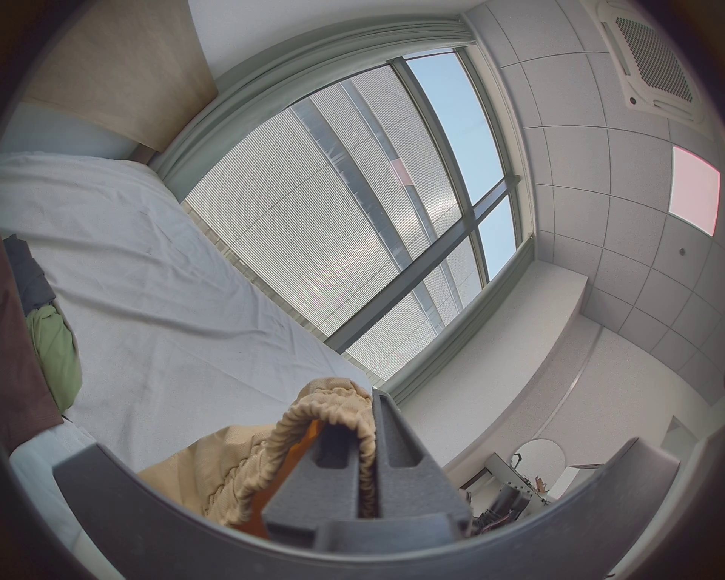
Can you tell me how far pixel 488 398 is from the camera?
150.7 centimetres

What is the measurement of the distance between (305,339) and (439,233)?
137.5cm

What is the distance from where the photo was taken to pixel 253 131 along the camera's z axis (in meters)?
0.779

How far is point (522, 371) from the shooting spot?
58.26 inches

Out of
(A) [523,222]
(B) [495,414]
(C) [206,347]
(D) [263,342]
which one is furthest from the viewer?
(A) [523,222]

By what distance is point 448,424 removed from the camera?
153.4 centimetres

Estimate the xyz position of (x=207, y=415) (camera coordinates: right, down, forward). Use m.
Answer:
(-0.282, 0.230, 0.260)

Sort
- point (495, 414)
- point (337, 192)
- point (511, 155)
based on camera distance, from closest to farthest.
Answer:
1. point (337, 192)
2. point (495, 414)
3. point (511, 155)

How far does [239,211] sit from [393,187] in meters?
1.001

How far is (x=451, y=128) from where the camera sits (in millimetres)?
1267

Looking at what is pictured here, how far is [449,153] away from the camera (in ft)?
4.170

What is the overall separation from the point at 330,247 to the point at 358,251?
7.94 inches

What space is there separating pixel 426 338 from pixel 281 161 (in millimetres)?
1929

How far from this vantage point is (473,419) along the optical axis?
145.1 cm

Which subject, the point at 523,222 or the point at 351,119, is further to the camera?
the point at 523,222

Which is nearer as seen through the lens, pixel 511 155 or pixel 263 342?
pixel 263 342

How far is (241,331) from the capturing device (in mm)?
566

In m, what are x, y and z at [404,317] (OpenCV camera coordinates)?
(0.371, 0.236, 1.659)

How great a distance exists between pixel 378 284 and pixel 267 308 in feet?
2.843

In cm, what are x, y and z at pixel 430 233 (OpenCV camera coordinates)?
(57.7, -47.8, 156.8)

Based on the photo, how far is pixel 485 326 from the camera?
6.590ft

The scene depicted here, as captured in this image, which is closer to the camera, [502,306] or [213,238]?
[213,238]

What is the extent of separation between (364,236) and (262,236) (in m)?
0.655
